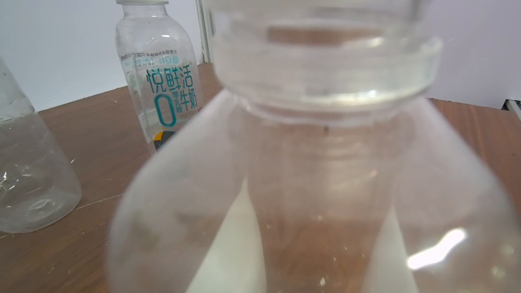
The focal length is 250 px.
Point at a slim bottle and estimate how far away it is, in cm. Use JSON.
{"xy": [154, 46], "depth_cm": 21.8}
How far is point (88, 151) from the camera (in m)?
0.31
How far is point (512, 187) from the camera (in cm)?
27.3
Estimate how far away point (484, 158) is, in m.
0.32
